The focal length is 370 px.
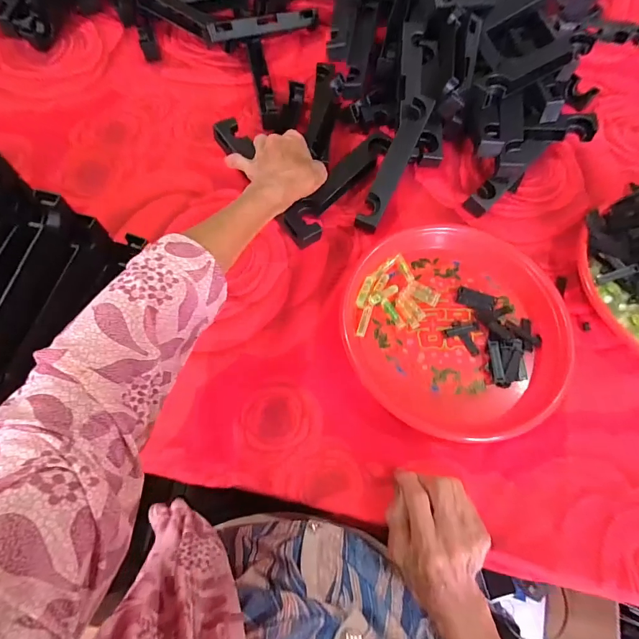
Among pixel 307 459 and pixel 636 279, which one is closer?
pixel 307 459

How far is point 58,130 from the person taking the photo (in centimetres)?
51.0

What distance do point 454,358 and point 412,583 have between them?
0.732 ft

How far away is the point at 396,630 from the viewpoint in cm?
30.4

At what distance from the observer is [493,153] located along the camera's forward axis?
47.9 centimetres

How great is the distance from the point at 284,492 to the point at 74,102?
61.4cm

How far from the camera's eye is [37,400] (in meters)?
0.201

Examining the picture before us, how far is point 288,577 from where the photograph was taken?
0.315 m

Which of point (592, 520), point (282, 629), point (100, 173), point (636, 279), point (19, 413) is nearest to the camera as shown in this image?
point (19, 413)

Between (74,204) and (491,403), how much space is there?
21.12 inches

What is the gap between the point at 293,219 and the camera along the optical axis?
438 millimetres

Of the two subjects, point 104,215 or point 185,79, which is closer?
point 104,215

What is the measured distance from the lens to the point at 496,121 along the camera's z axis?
495 mm

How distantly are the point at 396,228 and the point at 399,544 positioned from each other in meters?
0.356

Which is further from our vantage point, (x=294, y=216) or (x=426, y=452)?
(x=294, y=216)

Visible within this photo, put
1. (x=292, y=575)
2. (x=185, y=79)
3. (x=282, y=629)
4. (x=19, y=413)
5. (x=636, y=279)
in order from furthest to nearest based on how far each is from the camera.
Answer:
(x=185, y=79)
(x=636, y=279)
(x=292, y=575)
(x=282, y=629)
(x=19, y=413)

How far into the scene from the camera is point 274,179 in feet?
1.204

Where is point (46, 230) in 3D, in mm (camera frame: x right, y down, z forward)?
(-254, -83, 347)

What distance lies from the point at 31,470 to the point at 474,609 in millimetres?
370

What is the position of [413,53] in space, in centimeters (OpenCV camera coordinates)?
(13.1, -37.2, 52.3)

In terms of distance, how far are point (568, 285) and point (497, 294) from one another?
0.092 m

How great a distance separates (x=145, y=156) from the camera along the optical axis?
1.721ft

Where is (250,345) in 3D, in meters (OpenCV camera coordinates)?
(-0.080, 0.030, 0.429)
